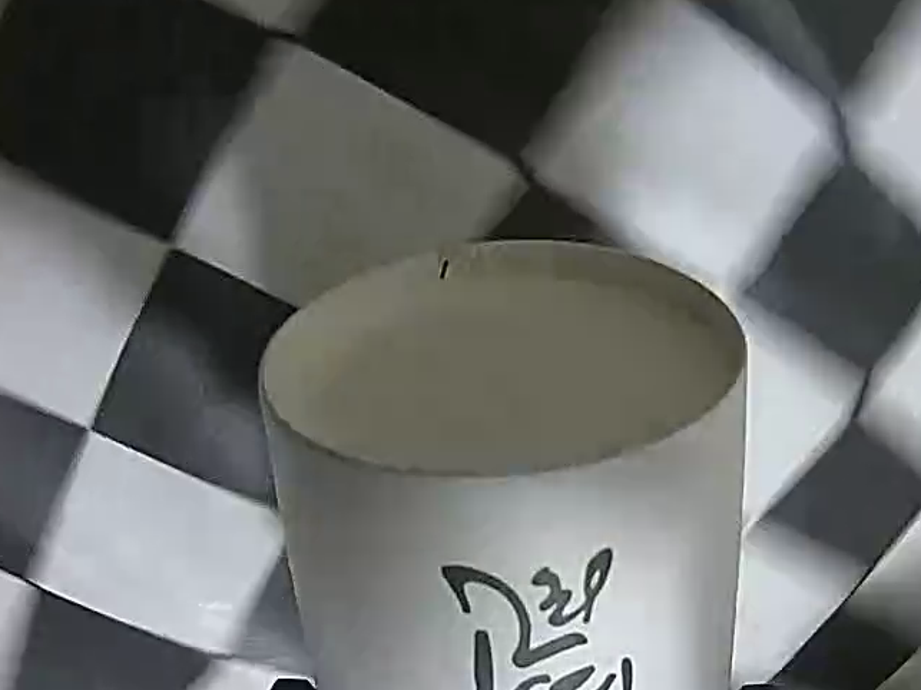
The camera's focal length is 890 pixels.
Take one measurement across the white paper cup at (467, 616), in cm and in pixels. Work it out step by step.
Actual size: about 4.8 cm
Edges: (300, 613), (734, 621)
Size in the image = sqrt((734 - 300)^2 + (621 - 613)^2) = 434 px
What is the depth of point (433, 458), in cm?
7.8
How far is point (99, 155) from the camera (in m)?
0.115
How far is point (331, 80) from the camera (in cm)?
11.6
